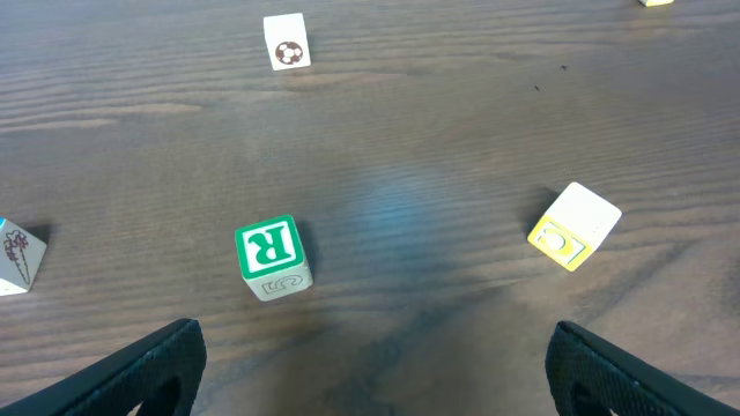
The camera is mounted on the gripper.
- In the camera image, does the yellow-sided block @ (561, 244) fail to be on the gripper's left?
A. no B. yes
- B. yes
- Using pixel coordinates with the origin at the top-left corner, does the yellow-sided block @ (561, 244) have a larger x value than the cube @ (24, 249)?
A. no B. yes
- B. yes
